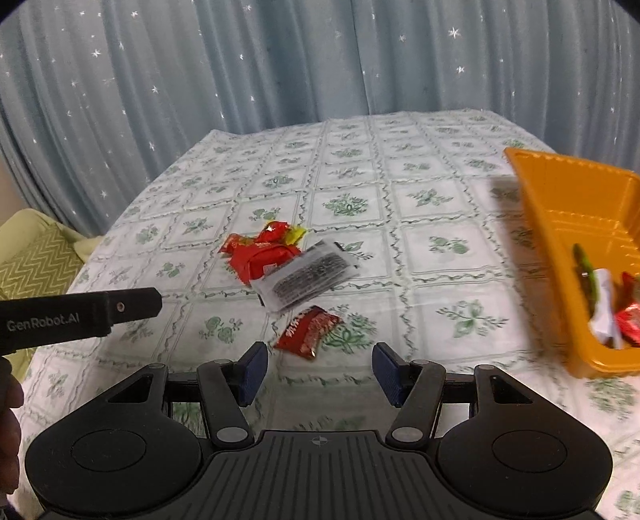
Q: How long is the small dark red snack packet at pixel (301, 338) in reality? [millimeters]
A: roughly 40 mm
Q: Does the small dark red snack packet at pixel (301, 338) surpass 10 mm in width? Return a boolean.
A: true
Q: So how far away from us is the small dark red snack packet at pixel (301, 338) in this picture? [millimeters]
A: roughly 209 mm
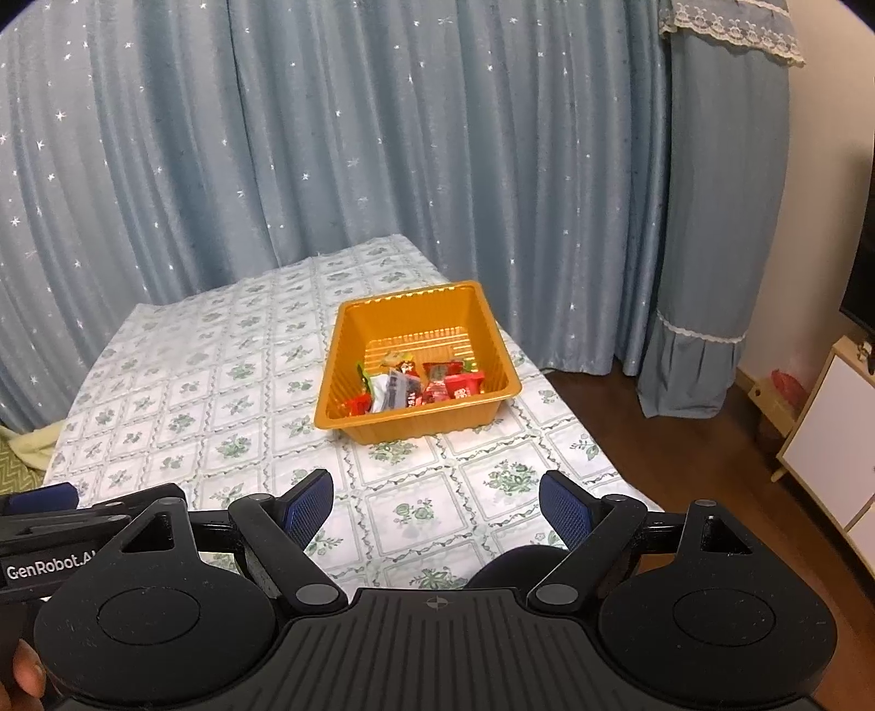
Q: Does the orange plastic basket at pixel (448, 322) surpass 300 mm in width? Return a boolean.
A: false
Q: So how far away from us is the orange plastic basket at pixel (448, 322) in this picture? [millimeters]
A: roughly 625 mm
